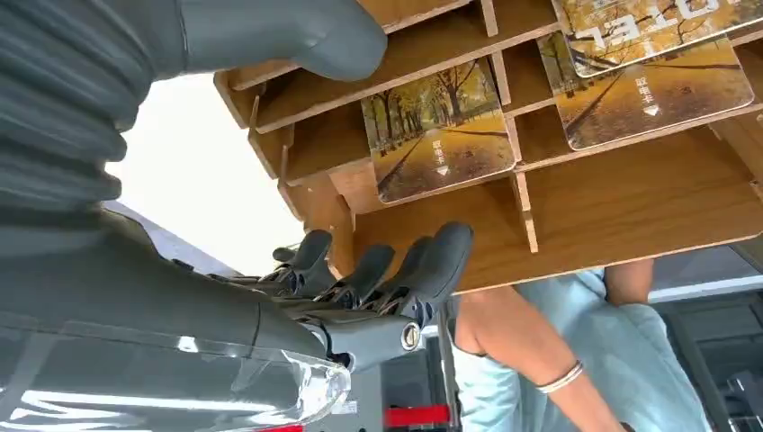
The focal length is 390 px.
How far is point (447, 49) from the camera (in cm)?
13.6
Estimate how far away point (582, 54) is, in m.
0.121
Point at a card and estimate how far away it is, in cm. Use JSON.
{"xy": [435, 126], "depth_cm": 15.3}
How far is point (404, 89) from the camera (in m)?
0.159
